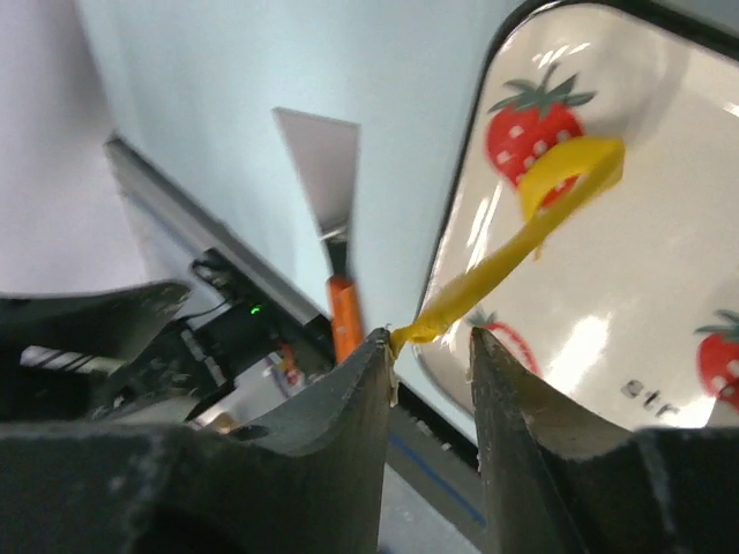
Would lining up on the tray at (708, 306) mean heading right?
Yes.
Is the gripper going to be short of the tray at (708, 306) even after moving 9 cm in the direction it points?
No.
